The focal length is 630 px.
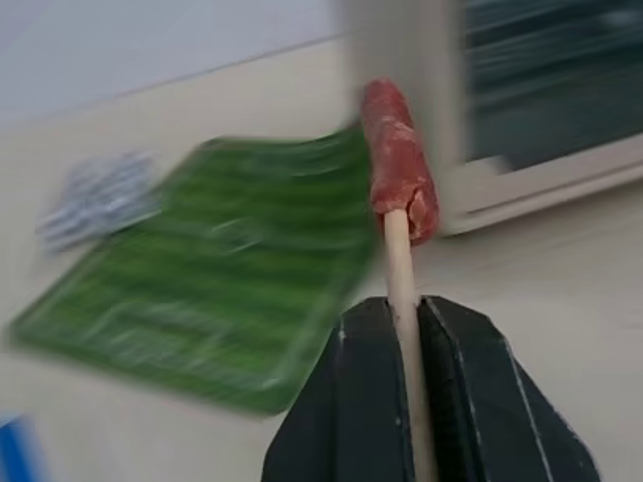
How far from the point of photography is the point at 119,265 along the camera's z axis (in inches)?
15.98

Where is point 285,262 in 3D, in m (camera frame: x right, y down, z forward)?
(-0.022, 0.013, 0.383)

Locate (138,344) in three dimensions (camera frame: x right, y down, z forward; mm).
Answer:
(-101, 58, 349)

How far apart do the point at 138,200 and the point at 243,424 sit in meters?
0.225

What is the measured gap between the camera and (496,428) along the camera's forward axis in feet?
0.205

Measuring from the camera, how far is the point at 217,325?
34.9 centimetres

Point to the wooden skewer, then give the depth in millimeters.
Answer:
(404, 270), 104 millimeters

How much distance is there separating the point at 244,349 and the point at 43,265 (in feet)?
0.582

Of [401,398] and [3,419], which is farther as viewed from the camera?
[3,419]

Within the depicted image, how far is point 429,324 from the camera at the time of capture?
0.085m

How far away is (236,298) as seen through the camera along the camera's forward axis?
0.364m

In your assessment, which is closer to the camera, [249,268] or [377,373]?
[377,373]

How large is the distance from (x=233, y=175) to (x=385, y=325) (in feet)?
1.284

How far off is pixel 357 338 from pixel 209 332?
0.915ft

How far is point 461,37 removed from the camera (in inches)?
10.12

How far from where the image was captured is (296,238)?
39.8 centimetres

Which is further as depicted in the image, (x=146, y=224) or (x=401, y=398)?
(x=146, y=224)

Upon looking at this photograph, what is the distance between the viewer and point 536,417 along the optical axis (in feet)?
0.211

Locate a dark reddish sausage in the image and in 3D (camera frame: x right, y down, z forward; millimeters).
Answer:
(399, 183), at (16, -12, 126)
